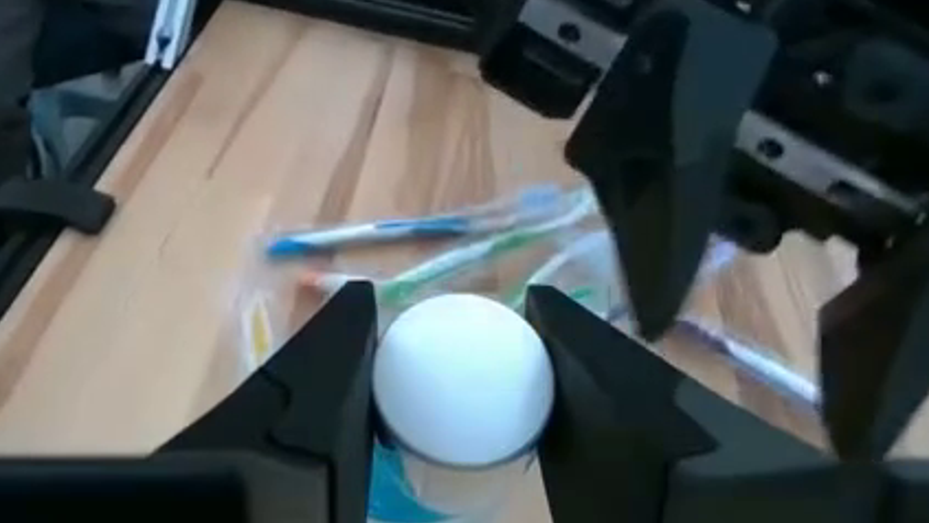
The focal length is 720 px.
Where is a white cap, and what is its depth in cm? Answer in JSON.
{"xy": [462, 368], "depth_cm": 8.6}
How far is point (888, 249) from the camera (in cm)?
17.0
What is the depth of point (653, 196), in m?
0.153
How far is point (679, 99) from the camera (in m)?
0.159
